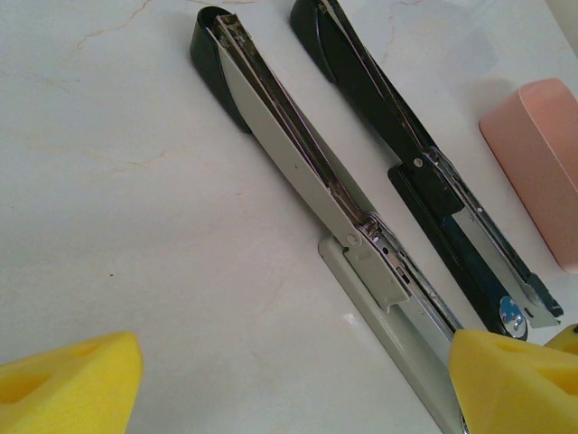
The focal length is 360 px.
From the camera, how far is pixel (x=285, y=46)?
(a) 24.4 cm
(b) 12.3 cm
a
Please tell me the depth of pixel (x=72, y=242) as seen from the camera.
(a) 22.0 cm
(b) 14.0 cm
b
Checking: how far is pixel (x=286, y=35) from my camera right now?
(a) 115.4 cm
(b) 24.8 cm
(c) 53.5 cm
b
Please compare pixel (x=226, y=174) and pixel (x=492, y=391) and say which is nearer to the camera.
(a) pixel (x=492, y=391)
(b) pixel (x=226, y=174)
a
